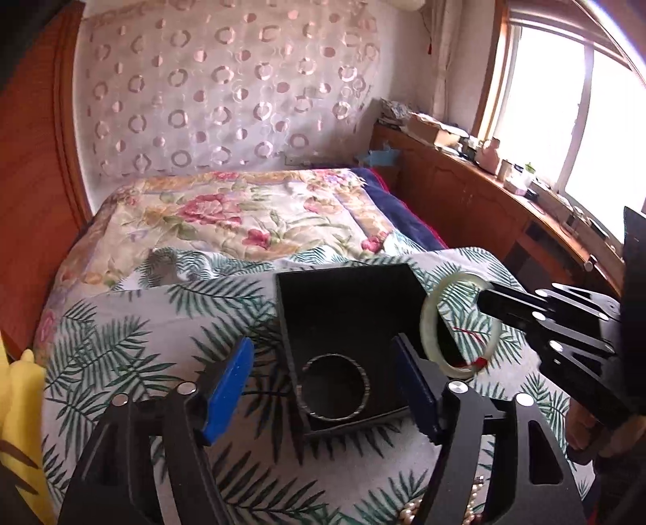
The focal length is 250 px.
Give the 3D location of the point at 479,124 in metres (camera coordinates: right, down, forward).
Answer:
(1.178, -1.130, 1.327)

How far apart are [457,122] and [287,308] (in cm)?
212.1

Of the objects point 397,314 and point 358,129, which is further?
point 358,129

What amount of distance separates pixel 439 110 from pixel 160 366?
7.376 ft

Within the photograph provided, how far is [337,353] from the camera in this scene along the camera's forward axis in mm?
214

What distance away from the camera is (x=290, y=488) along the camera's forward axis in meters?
0.128

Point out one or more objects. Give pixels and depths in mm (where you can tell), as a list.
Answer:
- dark metal bangle (335, 386)
- jade bangle (434, 307)
- black jewelry box (347, 299): 227 mm
- palm-leaf bedspread (141, 323): 203 mm

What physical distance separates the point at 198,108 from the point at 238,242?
1363 millimetres

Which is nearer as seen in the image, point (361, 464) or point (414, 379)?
point (414, 379)

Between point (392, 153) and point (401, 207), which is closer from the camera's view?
point (401, 207)

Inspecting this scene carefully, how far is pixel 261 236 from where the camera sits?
800 millimetres

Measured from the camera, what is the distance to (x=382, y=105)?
174.0 cm

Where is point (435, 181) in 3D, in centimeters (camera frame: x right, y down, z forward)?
(74.9, -61.9, 144.2)

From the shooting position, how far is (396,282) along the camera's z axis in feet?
0.759

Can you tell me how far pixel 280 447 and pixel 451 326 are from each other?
0.720 feet

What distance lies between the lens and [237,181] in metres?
1.110

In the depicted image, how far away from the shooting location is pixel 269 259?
0.714 m

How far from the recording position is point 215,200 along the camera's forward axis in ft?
3.140
